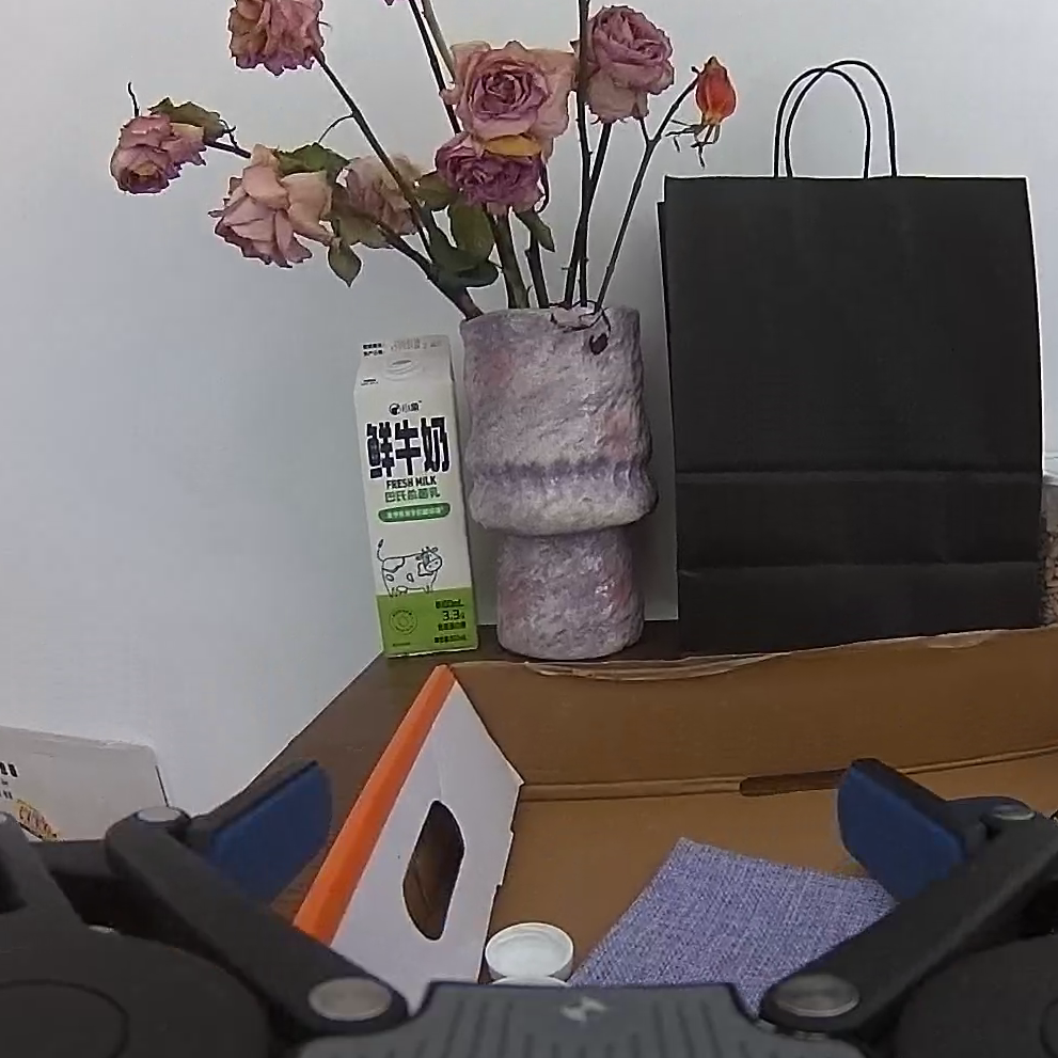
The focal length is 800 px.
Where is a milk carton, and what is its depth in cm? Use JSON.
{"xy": [406, 401], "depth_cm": 54.2}
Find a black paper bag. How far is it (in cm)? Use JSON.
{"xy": [856, 382], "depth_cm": 48.6}
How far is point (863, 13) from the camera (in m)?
0.51
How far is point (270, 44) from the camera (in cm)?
38.9
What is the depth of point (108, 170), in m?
0.62
